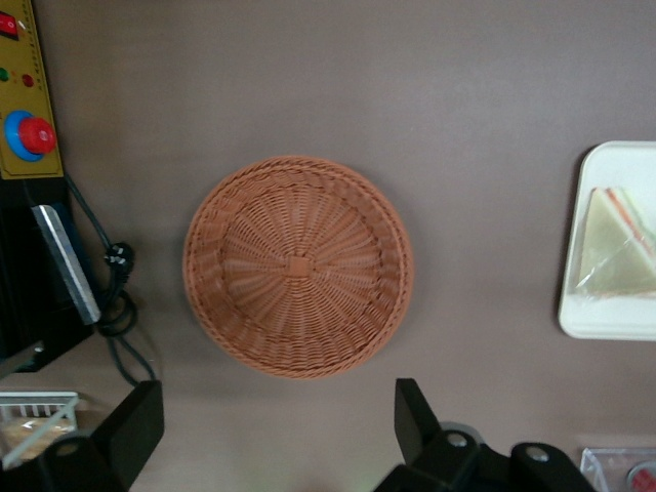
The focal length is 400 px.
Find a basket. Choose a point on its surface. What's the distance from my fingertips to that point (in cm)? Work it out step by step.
Where the fingertips would meet: pixel (301, 378), depth: about 16.3 cm
Basket: pixel (299, 271), depth: about 55.5 cm
Ahead = object depth - fingertip depth = 55.5 - 16.3 = 39.2 cm
Right of the fingertips: about -3.1 cm
Down from the fingertips: about -2.5 cm
Straight-line distance = sqrt(ahead^2 + right^2 + down^2) = sqrt(39.2^2 + (-3.1)^2 + (-2.5)^2) = 39.4 cm
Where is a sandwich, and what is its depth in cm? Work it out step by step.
Pixel: (618, 251)
Edge pixels: (616, 188), (616, 294)
Size in the image = 294 - 188 = 106 px
Actual size: about 14.7 cm
Distance = focal length * actual size / size in the image = 400 * 14.7 / 106 = 55.5 cm
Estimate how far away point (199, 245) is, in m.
0.514
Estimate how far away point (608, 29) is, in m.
0.479
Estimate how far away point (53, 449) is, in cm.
10.0
